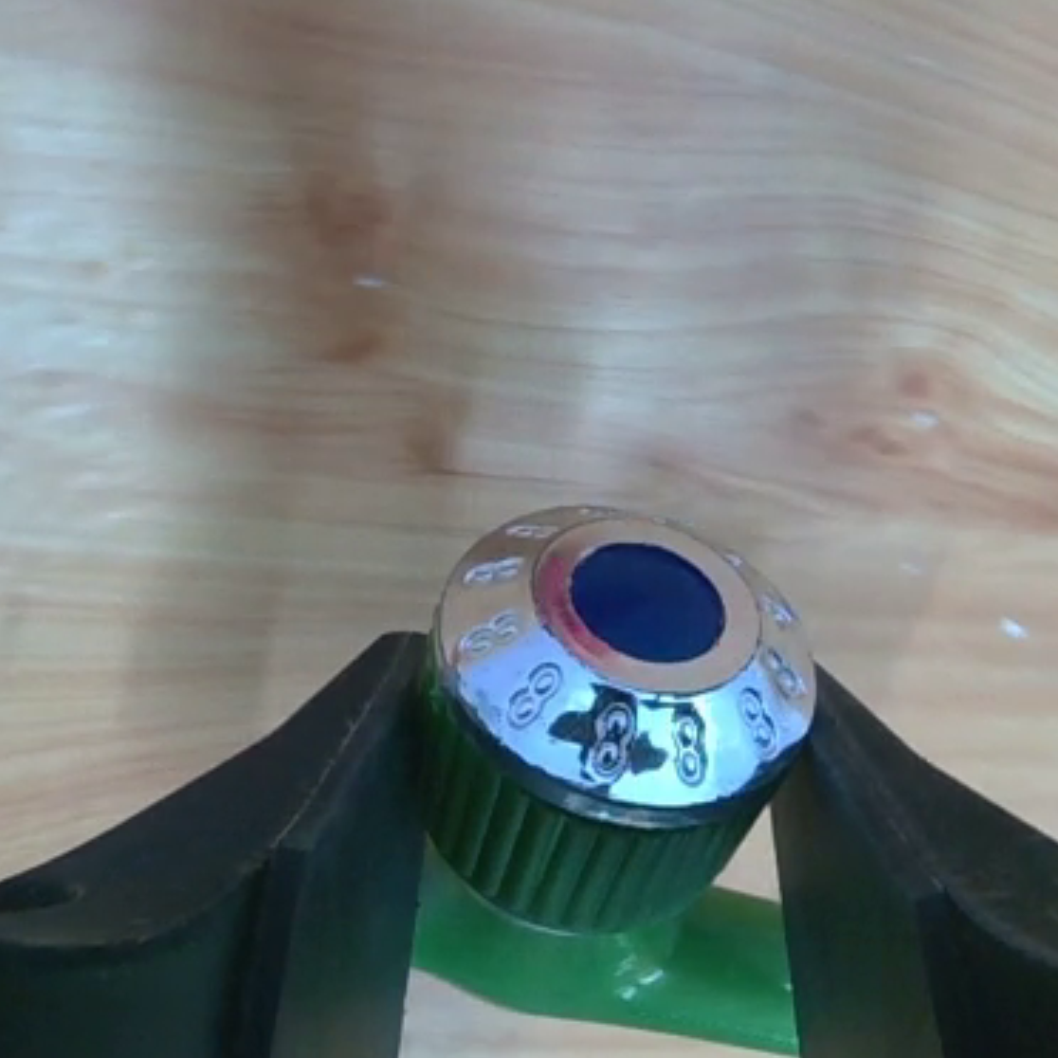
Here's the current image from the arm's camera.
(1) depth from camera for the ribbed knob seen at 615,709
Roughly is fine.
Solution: Approximately 11 centimeters.
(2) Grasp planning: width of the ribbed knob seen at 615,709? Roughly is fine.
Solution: Probably around 3 centimeters.
